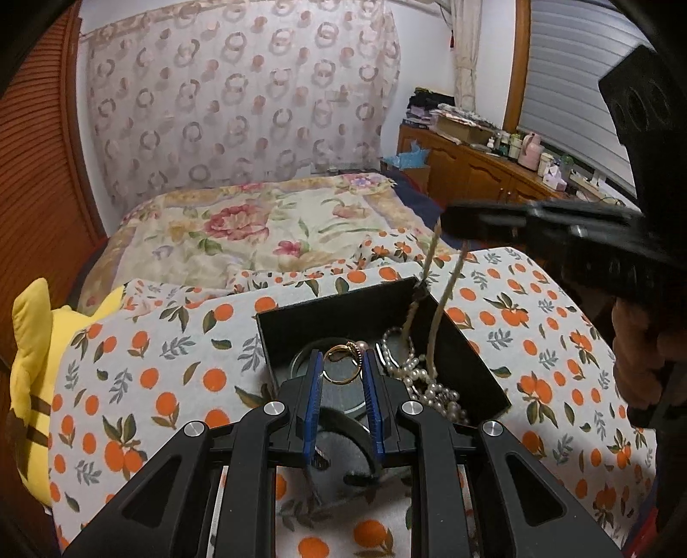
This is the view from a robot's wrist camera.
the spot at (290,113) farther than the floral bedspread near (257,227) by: 639 mm
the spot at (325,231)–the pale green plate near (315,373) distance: no pale green plate in this image
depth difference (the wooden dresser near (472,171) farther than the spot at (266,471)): 1314 mm
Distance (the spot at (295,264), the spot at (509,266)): 555 mm
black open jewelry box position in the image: (338,310)
